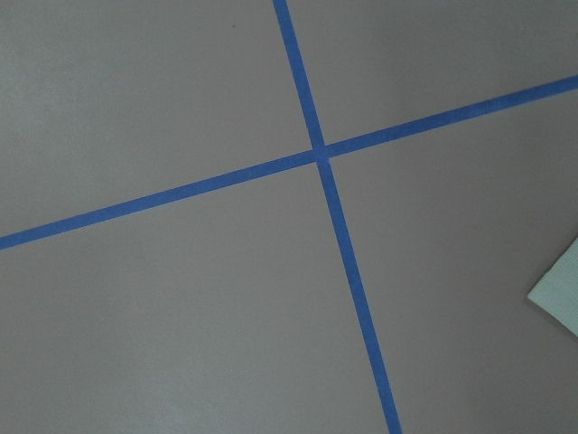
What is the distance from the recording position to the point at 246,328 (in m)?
0.332

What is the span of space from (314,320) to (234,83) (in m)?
0.193

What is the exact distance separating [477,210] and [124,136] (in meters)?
0.277

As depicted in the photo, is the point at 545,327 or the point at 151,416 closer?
the point at 545,327

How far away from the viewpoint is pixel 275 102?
1.052ft

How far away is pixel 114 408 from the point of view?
0.345 m

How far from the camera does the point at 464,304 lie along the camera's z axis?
31.8 centimetres

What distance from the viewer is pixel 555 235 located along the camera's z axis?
31.0cm

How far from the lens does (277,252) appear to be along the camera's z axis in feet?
1.072

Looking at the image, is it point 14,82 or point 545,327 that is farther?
point 14,82

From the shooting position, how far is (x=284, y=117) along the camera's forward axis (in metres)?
0.321

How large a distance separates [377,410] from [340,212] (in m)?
0.158

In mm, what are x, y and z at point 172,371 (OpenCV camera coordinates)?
(-94, 122, 339)

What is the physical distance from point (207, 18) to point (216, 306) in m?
0.223

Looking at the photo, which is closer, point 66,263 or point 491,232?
point 491,232

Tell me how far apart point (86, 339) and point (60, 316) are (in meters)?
0.029

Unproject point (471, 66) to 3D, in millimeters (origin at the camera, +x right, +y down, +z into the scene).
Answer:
(134, -113, 309)

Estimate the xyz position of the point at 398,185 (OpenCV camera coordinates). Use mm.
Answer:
(82, -25, 317)

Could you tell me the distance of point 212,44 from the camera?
322 mm

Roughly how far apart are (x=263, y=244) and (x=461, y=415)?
7.94 inches

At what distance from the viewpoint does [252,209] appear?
12.85 inches
